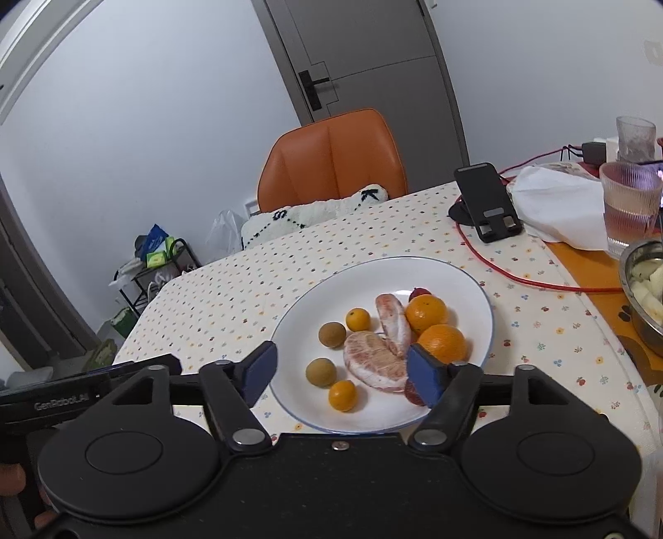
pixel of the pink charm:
not in view
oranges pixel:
(441, 344)
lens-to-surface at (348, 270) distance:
13.9 inches
